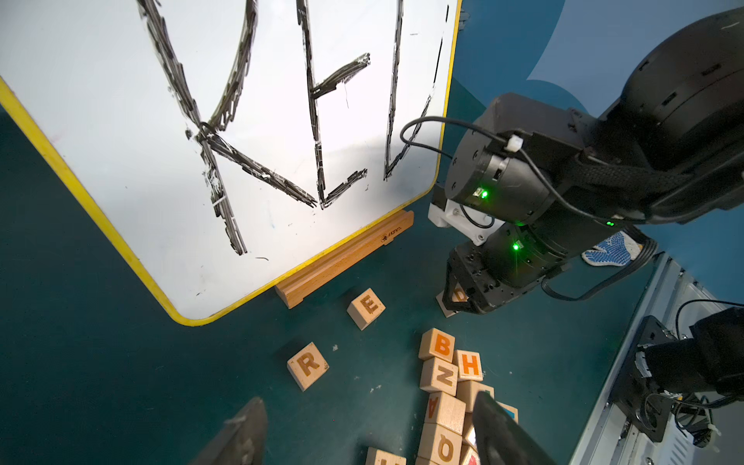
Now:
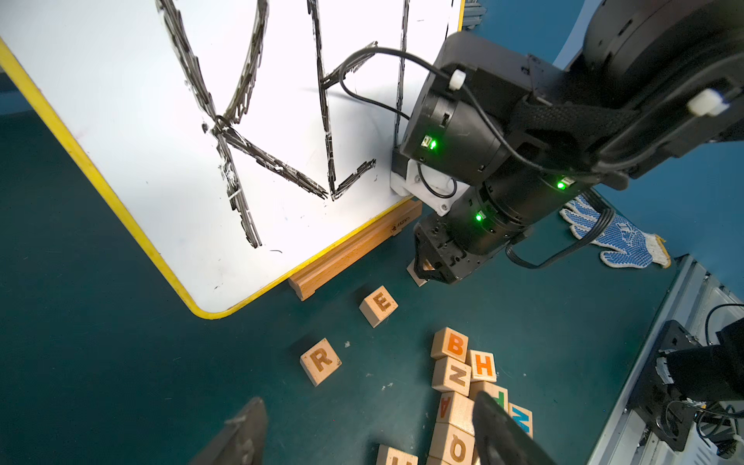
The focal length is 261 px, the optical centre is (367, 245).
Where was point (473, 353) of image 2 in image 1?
[460, 353]
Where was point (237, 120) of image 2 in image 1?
[223, 127]
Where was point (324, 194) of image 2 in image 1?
[313, 203]
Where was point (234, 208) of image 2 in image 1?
[218, 215]
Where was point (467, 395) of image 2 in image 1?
[455, 395]
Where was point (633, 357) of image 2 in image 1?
[610, 353]
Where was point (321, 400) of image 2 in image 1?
[309, 404]
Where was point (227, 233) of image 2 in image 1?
[210, 240]
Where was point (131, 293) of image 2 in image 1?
[111, 302]
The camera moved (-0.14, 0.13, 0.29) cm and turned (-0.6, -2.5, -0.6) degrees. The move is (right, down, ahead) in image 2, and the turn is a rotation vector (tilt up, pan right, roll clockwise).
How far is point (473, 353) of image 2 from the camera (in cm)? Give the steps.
Match in image 1: (460, 353)
Lens distortion: small, but non-square pixels can throw off triangulation
Depth ≈ 29.3 cm
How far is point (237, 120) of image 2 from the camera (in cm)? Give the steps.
Match in image 1: (223, 127)
Lens distortion: small
Corrected for the turn = (223, 127) rotated by (0.6, 2.5, 0.6) degrees = (238, 125)
Shift in y = 125 - 120 = 5 px, too small to triangulate
Depth ≈ 16.8 cm
